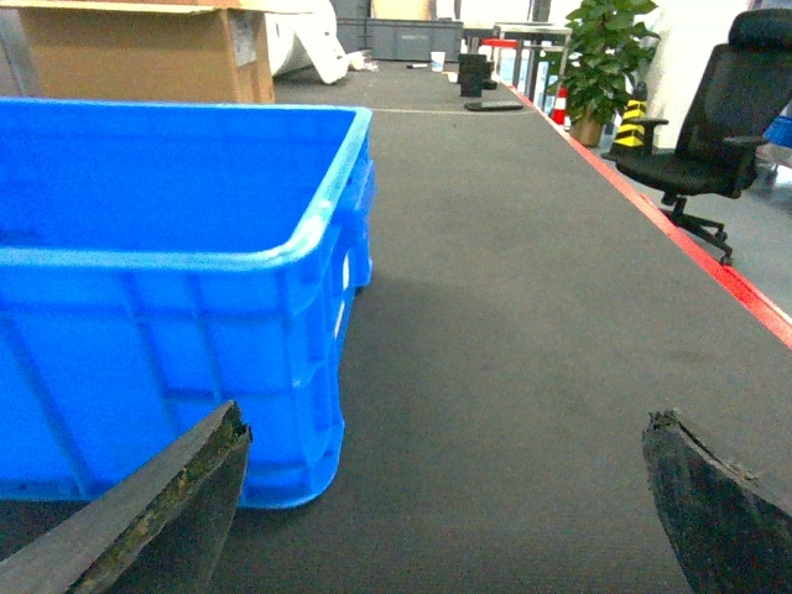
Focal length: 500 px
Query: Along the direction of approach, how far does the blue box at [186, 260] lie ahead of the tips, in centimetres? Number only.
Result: 11.0
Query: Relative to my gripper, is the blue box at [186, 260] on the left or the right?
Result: left
